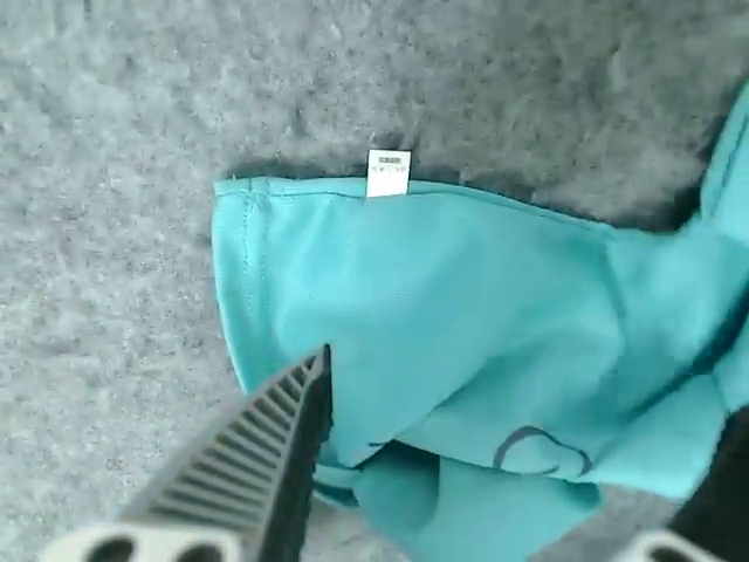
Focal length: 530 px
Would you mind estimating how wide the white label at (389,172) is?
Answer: 0.5 inches
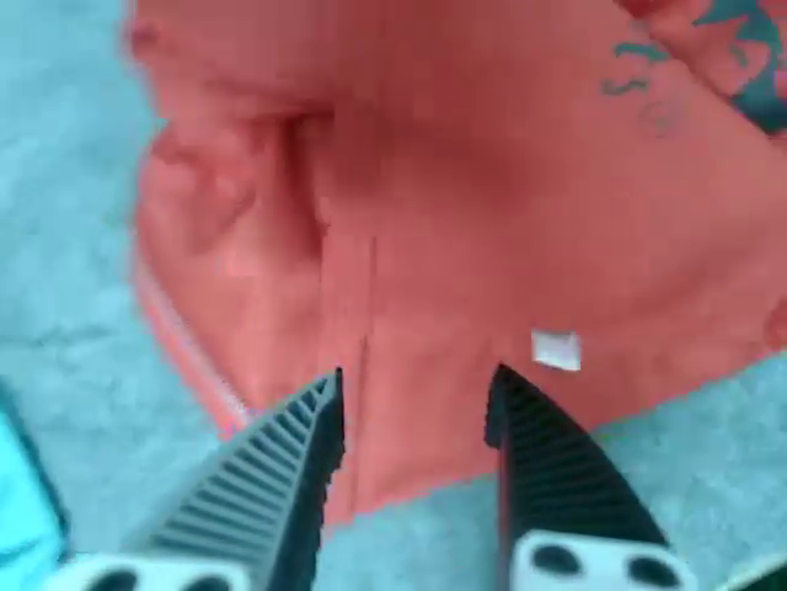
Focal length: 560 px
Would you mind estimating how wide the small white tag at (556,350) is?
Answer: 0.7 inches
